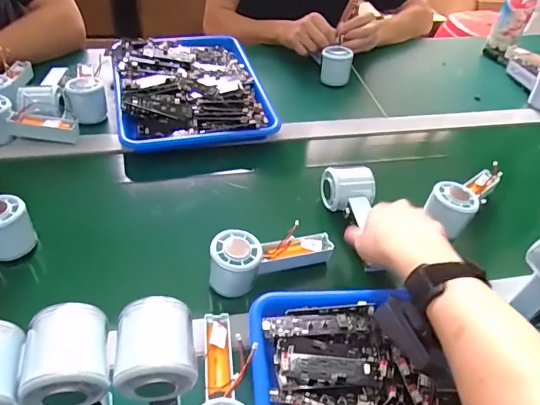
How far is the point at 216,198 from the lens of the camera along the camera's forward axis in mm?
635

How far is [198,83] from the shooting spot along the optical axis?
0.728 m

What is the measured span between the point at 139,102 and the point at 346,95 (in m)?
0.397

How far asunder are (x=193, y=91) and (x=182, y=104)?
0.128ft

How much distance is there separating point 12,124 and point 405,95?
705 millimetres

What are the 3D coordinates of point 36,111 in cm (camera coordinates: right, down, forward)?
(-33.7, -13.1, 61.6)

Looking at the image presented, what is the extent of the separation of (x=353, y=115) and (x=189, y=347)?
0.617 meters

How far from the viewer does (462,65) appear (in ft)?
3.169

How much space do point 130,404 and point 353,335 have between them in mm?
229

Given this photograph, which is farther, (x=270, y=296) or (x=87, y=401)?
(x=270, y=296)

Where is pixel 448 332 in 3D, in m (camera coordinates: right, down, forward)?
(0.130, 0.095, 0.327)

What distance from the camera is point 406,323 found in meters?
0.391

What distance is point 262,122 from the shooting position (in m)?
0.708

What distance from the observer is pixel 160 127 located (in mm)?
685

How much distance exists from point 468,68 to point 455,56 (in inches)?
2.12

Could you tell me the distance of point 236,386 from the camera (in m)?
0.398

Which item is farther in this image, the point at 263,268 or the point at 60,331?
the point at 263,268

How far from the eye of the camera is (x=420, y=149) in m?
0.830

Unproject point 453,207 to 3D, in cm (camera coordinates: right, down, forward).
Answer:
(23.6, 0.6, 57.9)

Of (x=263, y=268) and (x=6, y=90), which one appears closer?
(x=263, y=268)

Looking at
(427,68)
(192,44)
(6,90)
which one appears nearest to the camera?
(6,90)

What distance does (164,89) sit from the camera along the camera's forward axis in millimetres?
717

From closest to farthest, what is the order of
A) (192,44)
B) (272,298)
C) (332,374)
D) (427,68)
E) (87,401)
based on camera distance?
1. (87,401)
2. (332,374)
3. (272,298)
4. (192,44)
5. (427,68)
